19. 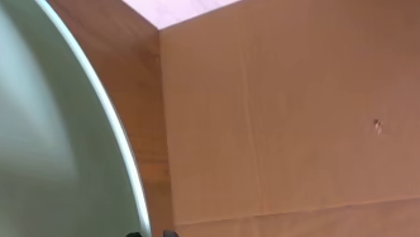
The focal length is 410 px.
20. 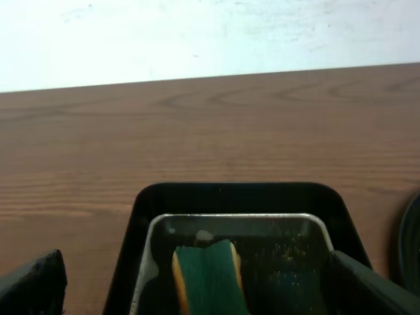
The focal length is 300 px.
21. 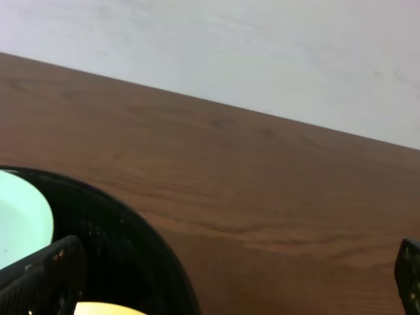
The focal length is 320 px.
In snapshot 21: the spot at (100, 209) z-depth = 304 mm
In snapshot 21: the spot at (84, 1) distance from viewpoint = 533 mm
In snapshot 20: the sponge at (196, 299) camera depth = 215 mm
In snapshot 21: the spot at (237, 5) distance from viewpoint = 519 mm
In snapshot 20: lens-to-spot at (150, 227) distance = 298 mm
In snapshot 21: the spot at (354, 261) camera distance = 333 mm
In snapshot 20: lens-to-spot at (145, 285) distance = 252 mm
